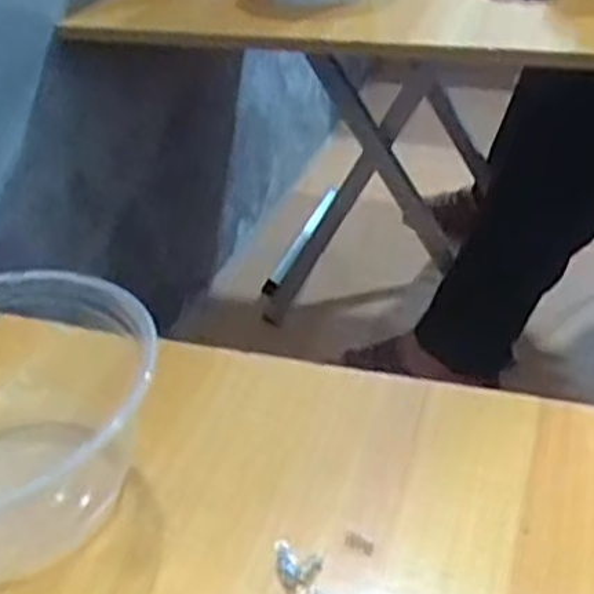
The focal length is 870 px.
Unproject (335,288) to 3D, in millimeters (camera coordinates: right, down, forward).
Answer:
(65, -14, 1452)

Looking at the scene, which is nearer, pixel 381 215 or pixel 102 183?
pixel 102 183

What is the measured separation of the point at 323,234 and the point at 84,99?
0.409m

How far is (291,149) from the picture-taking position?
160.5cm

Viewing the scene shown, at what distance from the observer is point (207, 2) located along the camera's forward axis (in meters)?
0.940

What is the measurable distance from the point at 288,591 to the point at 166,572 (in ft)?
0.149

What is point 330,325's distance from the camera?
130.8 centimetres

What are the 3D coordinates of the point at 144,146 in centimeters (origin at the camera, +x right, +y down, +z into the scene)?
(-19.8, -19.5, 112.6)

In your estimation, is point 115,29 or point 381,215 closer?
point 115,29

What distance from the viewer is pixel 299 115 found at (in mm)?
1602

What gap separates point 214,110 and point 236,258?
26.0 cm

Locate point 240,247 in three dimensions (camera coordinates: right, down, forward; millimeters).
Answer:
(-95, -84, 1463)

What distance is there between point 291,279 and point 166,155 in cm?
26.0

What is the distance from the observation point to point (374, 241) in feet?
4.531

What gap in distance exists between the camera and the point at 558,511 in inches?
13.37

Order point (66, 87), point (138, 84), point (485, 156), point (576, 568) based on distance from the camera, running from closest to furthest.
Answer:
1. point (576, 568)
2. point (66, 87)
3. point (138, 84)
4. point (485, 156)

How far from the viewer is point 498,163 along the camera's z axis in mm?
1294

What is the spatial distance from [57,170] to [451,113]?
63.1 centimetres

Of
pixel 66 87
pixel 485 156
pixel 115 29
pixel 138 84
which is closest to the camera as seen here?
pixel 115 29

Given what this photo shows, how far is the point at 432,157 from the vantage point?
63.23 inches

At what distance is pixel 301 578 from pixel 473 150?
1.095 m

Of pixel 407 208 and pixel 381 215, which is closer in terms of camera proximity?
pixel 407 208

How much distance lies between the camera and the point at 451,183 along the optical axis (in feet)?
4.961
